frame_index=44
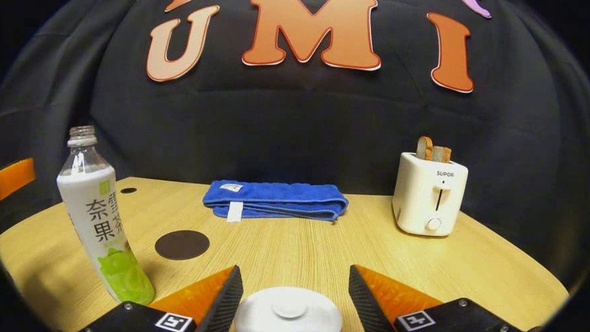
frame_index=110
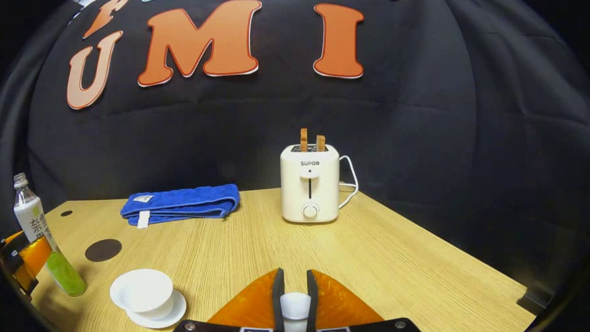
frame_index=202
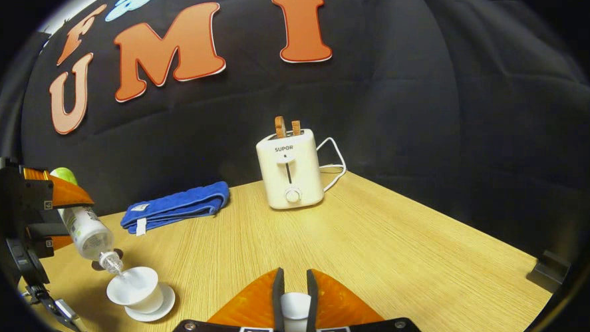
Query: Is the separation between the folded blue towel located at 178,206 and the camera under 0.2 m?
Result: no
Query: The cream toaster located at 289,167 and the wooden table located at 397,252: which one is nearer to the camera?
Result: the wooden table
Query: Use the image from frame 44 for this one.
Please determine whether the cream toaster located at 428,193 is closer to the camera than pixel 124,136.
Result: yes
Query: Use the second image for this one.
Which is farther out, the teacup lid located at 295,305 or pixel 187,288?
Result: pixel 187,288
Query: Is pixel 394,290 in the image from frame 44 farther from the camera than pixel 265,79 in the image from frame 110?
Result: no
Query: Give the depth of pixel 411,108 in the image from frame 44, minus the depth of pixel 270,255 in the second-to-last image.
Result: 0.210 m
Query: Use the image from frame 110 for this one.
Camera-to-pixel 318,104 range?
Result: 0.651 m
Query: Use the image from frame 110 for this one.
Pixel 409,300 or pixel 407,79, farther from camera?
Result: pixel 407,79
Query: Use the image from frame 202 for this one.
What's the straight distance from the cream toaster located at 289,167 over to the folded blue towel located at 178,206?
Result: 0.356 m
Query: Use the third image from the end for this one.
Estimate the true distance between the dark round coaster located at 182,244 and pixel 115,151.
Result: 0.611 m
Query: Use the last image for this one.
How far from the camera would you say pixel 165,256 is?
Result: 0.326 m
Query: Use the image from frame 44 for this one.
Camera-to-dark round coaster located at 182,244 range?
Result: 0.309 m
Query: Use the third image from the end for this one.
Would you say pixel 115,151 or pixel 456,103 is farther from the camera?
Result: pixel 115,151
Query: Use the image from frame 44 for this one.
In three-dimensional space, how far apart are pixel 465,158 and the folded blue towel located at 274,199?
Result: 0.646 m
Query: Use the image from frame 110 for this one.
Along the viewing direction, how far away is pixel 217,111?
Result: 0.602 m
